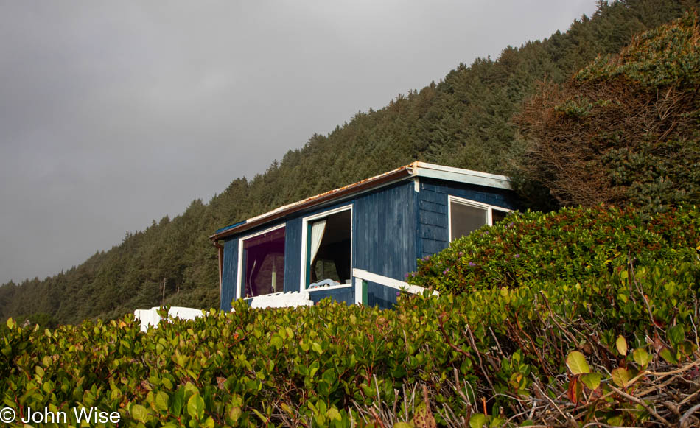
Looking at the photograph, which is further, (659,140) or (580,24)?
(580,24)

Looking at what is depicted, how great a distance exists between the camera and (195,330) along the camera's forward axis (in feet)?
10.3

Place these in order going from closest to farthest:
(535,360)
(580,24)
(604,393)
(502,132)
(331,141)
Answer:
(604,393) < (535,360) < (502,132) < (580,24) < (331,141)

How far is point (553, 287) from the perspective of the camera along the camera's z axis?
3.57m

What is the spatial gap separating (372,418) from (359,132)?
52.6 meters

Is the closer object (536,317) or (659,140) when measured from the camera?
(536,317)

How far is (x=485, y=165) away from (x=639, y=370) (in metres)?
25.3

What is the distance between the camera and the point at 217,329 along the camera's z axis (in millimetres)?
2873

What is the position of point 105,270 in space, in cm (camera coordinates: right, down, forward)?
(-3207, 743, 6103)

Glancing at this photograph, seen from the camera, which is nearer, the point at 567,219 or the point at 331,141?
the point at 567,219

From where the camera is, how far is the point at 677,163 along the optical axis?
8602 mm

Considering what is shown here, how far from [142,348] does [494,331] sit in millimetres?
2081

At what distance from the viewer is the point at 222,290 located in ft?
47.8

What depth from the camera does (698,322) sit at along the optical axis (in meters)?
1.76

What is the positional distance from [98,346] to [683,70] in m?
10.5

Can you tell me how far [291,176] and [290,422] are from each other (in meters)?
47.3

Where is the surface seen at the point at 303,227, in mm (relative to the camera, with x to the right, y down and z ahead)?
(-1147, 330, 11617)

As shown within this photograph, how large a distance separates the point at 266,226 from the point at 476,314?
1098cm

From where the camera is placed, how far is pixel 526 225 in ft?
23.2

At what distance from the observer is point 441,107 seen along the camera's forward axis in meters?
44.2

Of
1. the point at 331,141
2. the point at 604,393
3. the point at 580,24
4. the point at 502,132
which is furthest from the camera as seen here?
the point at 331,141

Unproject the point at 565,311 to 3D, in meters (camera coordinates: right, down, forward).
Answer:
(1.05, 0.47, 2.27)

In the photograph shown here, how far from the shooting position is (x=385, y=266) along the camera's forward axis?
9.55 metres
